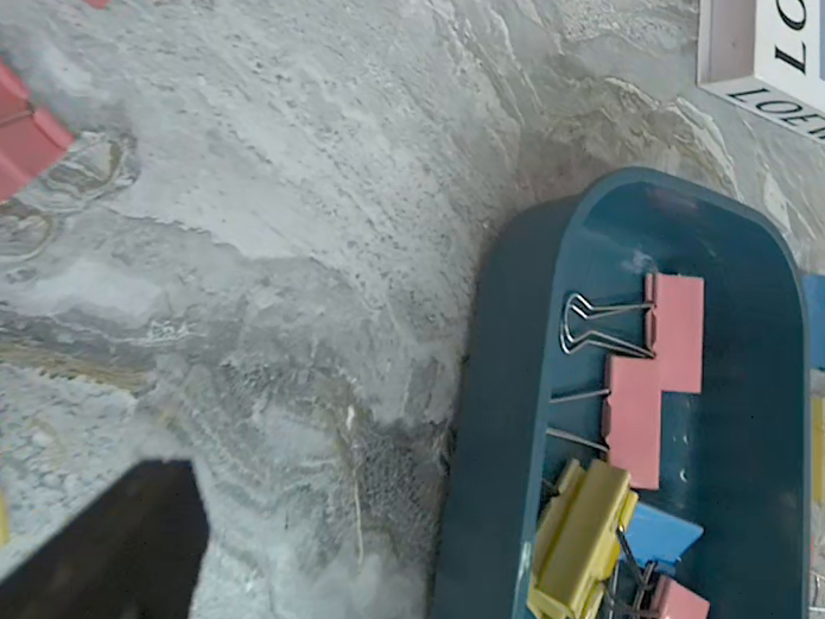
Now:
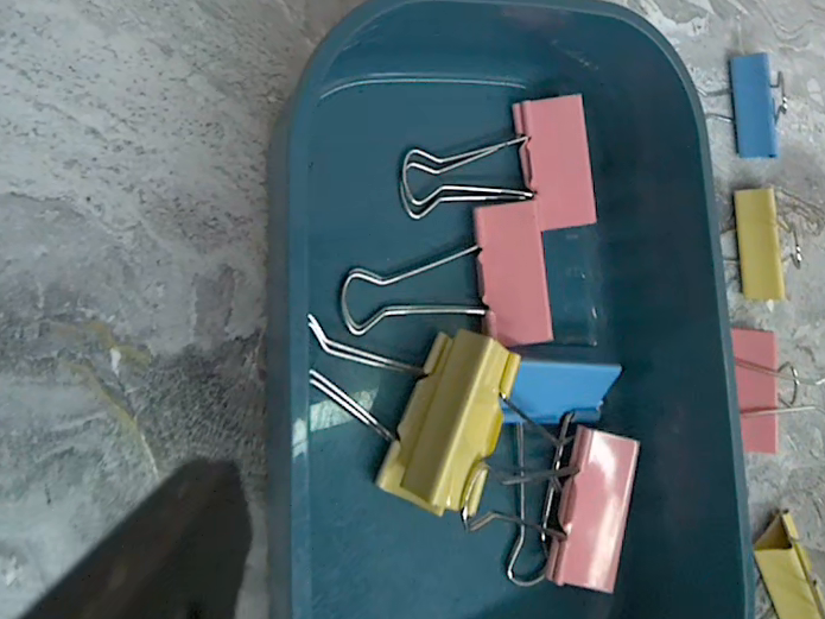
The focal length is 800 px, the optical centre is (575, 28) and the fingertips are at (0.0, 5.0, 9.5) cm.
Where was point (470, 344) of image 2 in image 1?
[608, 474]
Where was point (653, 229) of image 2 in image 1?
[744, 411]
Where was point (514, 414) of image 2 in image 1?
[624, 549]
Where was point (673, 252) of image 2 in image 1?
[761, 436]
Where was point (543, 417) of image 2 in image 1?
[638, 559]
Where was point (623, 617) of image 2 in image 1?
out of view
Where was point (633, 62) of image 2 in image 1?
[754, 263]
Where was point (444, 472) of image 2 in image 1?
[580, 585]
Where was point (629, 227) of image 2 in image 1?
[722, 404]
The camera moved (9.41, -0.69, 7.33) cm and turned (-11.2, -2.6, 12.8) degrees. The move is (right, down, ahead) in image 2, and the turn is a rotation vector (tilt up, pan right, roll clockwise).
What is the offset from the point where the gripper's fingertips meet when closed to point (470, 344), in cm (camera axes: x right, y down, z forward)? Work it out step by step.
In image 1: (608, 474)
Lens distortion: small
With the camera's turn undone = (608, 474) rotated by (11.2, 2.6, -12.8) degrees = (714, 270)
Shift in x = 714 - 470 = 244 px
Pixels from centre = 714 - 575 = 139 px
Depth = (focal length * move right - pixels from centre * move ahead) / shift = (800 * 9.41 - 139 * 7.33) / 244 = (7528 - 1018.87) / 244 = 6509.13 / 244 = 26.7 cm
Right of the camera: about -3.5 cm
Down from the camera: about 9.9 cm
Offset = (right, down, depth) - fingertips = (-3.5, 9.9, 26.7) - (0.0, 5.0, 9.5) = (-3.5, 4.9, 17.2) cm
Between the fingers? no
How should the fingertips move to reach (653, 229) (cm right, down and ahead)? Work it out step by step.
In image 1: (744, 411)
Lens distortion: small
With the camera's turn undone = (744, 411) rotated by (11.2, 2.6, -12.8) degrees = (830, 191)
Shift in x = 830 - 653 = 177 px
Pixels from centre = 830 - 575 = 255 px
Depth = (focal length * move right - pixels from centre * move ahead) / shift = (800 * 9.41 - 255 * 7.33) / 177 = (7528 - 1869.15) / 177 = 5658.85 / 177 = 32.0 cm
Right of the camera: about 3.1 cm
Down from the camera: about 7.5 cm
Offset = (right, down, depth) - fingertips = (3.1, 7.5, 32.0) - (0.0, 5.0, 9.5) = (3.1, 2.5, 22.5) cm
Between the fingers? no
